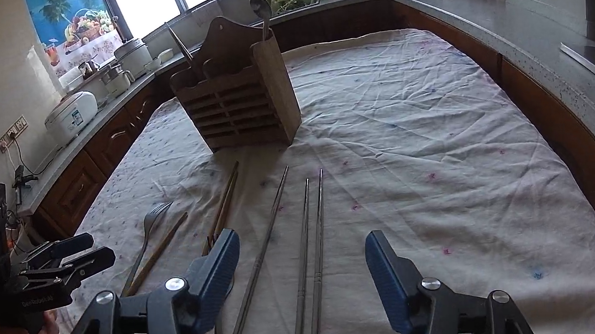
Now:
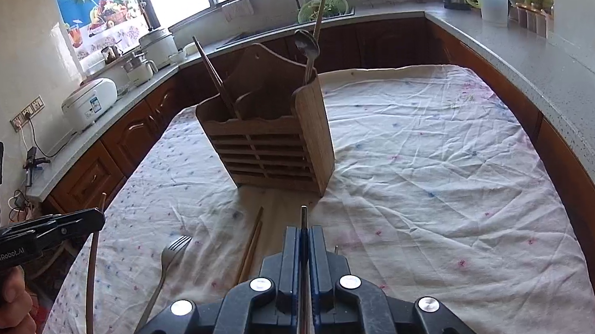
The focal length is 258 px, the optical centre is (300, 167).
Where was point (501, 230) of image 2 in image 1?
[469, 145]
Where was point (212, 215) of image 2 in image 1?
[190, 178]
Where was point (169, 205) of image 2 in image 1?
[151, 181]
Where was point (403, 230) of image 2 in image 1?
[369, 157]
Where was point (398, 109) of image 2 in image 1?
[359, 69]
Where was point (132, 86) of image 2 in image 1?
[111, 98]
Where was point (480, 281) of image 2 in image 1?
[455, 190]
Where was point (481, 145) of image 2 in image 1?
[440, 84]
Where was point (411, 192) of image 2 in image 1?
[374, 127]
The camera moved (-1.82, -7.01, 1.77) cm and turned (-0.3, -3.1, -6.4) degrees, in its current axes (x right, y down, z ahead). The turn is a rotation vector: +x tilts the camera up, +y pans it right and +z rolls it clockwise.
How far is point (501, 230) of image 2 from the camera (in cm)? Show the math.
In image 1: (469, 145)
Lens distortion: too large to triangulate
Depth ≈ 20.3 cm
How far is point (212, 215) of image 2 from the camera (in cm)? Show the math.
In image 1: (190, 178)
Lens distortion: too large to triangulate
Depth ≈ 34.6 cm
